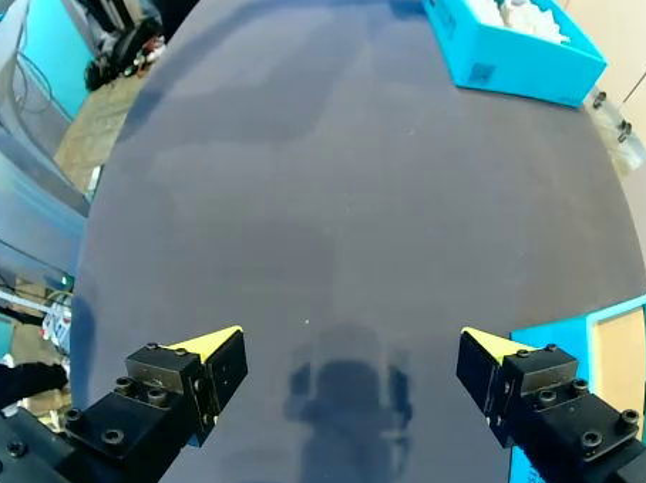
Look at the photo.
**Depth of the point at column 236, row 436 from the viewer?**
0.290 m

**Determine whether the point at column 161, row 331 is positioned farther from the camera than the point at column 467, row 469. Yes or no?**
yes

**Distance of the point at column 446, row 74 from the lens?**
0.447 m

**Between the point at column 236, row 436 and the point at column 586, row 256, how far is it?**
0.536 m

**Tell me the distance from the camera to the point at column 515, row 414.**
0.062 m

